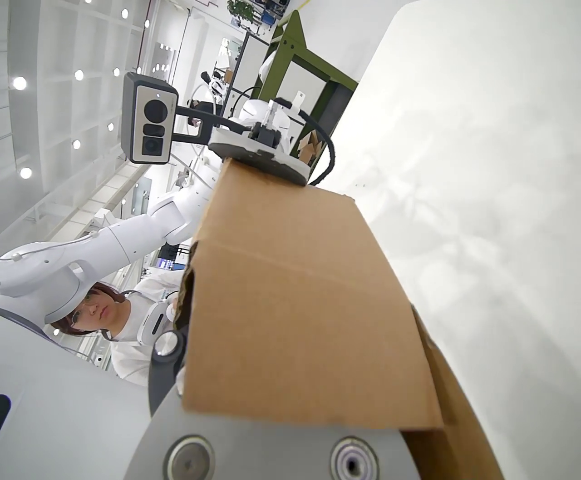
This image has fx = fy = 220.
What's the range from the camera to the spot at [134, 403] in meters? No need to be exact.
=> 0.3 m
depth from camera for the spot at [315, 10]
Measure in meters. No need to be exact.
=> 2.4 m
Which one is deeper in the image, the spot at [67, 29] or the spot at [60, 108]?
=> the spot at [60, 108]
